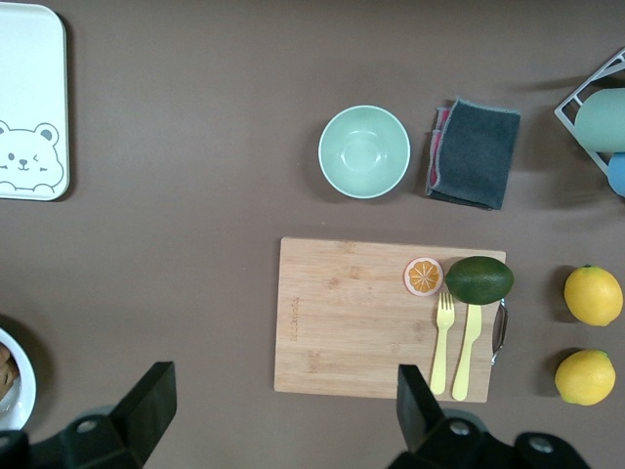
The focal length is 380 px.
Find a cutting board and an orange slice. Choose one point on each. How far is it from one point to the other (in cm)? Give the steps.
Cutting board: pixel (350, 319), depth ≈ 56.2 cm
Orange slice: pixel (424, 276), depth ≈ 54.8 cm
Gap across the image ≈ 12.6 cm
Depth gap = 56.2 - 54.8 = 1.4 cm
Distance = sqrt(gap across the image^2 + depth gap^2) = sqrt(12.6^2 + 1.4^2) = 12.7 cm
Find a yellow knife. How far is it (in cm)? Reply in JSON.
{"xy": [474, 315], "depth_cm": 55.5}
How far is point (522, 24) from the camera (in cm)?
52.4
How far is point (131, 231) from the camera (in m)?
0.564
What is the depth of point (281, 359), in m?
0.572
